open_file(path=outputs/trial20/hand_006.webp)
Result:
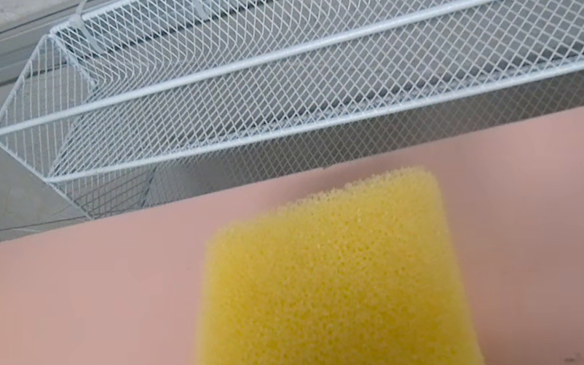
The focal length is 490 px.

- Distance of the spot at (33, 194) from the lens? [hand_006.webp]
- 57.6 centimetres
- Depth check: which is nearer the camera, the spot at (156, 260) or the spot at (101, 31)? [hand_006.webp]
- The spot at (156, 260)
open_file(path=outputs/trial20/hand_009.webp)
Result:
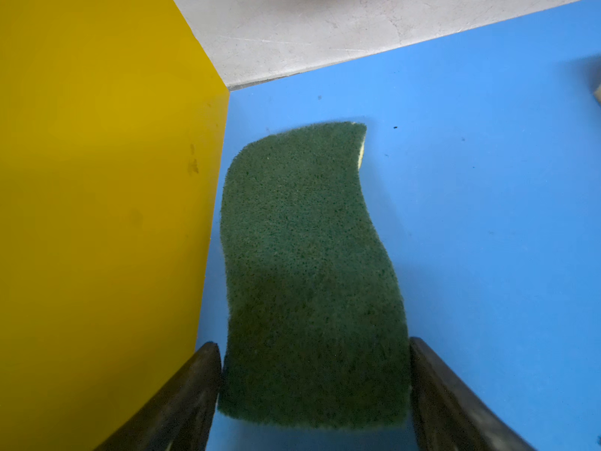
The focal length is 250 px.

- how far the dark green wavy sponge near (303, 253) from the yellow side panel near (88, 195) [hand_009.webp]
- 7.6 centimetres
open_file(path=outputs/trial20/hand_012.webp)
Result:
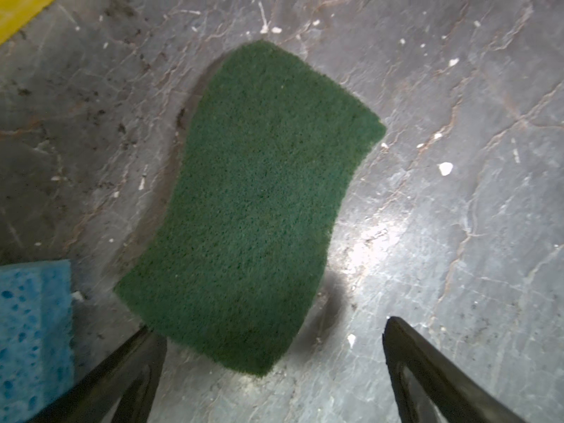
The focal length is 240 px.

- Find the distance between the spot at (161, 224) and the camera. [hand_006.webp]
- 21.3 centimetres
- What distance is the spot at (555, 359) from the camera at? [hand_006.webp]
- 11.1 centimetres
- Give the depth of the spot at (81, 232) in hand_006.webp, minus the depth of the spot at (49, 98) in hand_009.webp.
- 15.7 centimetres
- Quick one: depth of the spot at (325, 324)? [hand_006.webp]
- 10.6 centimetres
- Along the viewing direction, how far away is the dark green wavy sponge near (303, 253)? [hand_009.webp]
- 10.5 centimetres
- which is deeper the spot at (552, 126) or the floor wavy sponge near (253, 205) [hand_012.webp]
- The spot at (552, 126)
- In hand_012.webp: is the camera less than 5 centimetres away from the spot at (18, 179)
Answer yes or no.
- No
